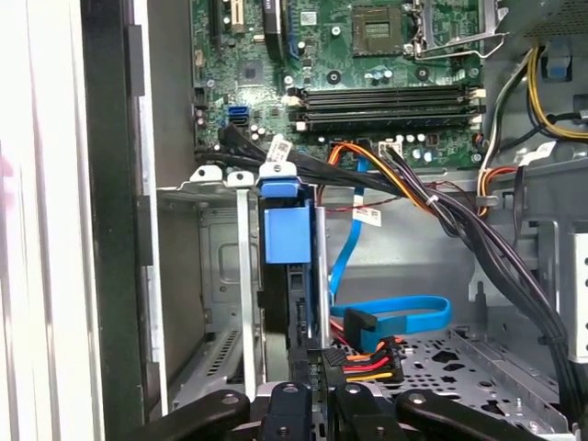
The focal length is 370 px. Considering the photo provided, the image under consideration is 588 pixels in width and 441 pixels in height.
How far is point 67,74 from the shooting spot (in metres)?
0.334

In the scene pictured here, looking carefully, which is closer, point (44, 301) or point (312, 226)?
point (312, 226)

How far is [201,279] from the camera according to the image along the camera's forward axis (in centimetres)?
32.5

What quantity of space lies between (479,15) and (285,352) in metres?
0.310

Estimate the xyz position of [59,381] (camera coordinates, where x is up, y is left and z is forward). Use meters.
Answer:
(-0.149, 0.221, 0.342)

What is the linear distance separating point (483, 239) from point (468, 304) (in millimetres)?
128

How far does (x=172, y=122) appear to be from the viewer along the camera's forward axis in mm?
237

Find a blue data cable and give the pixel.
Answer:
(419, 322)

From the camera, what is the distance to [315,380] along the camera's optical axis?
0.142 metres

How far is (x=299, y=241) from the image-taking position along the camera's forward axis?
0.173 meters

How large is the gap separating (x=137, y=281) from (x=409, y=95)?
0.841 feet

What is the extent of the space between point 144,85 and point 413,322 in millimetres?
175

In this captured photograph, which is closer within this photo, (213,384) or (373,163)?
(213,384)

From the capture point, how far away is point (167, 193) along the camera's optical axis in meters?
0.188

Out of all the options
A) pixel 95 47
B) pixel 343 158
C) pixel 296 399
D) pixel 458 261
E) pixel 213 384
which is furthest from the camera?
pixel 458 261

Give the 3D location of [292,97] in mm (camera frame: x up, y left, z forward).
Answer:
(102, -1, 294)

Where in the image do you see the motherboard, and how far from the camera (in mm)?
(367, 54), 306 mm

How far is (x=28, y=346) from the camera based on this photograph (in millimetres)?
342

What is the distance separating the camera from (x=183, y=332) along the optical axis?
249 millimetres
